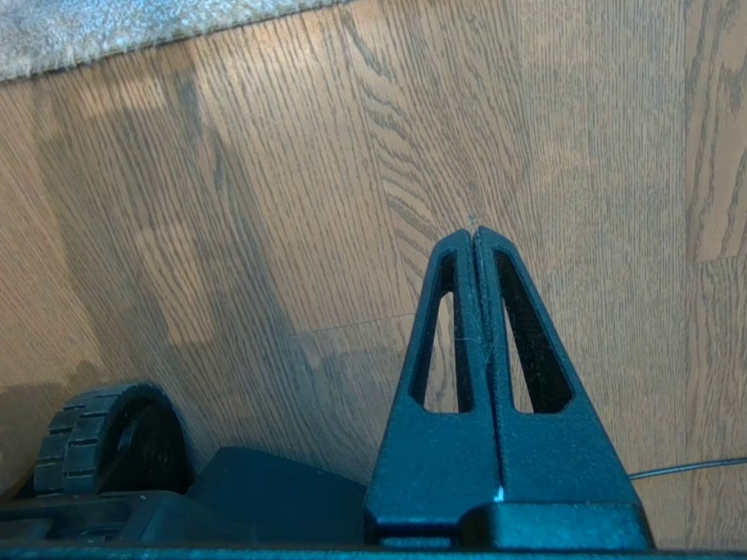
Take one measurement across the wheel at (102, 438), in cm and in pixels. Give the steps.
Real size: about 12.8 cm
Edges: (41, 440), (183, 437)
Apparent size = sqrt((183 - 41)^2 + (440 - 437)^2) = 142 px
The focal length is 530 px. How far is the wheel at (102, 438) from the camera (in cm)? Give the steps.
Distance = focal length * real size / apparent size = 530 * 12.8 / 142 = 47.8 cm
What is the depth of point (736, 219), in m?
0.449
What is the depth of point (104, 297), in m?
0.494
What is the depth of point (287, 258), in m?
0.474
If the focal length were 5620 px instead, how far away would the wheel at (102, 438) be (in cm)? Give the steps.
Distance = focal length * real size / apparent size = 5620 * 12.8 / 142 = 506.6 cm
